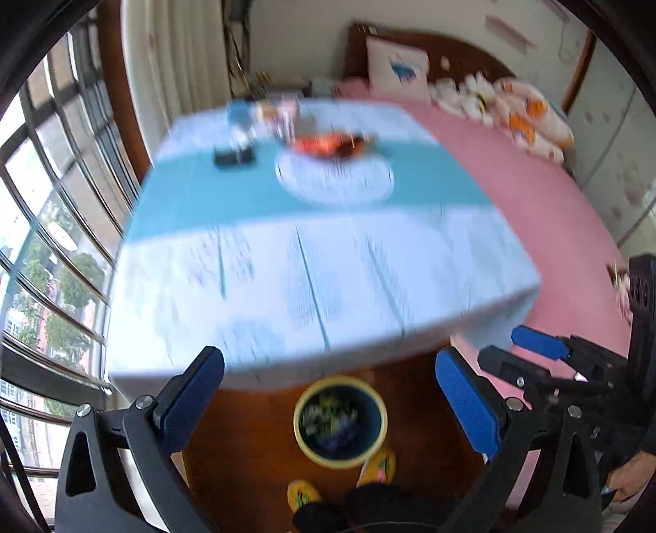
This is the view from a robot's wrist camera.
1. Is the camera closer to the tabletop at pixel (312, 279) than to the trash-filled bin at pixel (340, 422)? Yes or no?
yes
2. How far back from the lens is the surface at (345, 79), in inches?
46.6
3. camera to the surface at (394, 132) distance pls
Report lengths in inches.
20.5
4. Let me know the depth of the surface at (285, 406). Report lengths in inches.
31.0
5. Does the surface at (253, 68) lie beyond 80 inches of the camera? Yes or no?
no
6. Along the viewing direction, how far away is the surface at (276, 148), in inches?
17.0
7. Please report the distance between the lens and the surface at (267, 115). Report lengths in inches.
17.3
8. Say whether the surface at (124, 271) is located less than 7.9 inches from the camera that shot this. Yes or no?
no
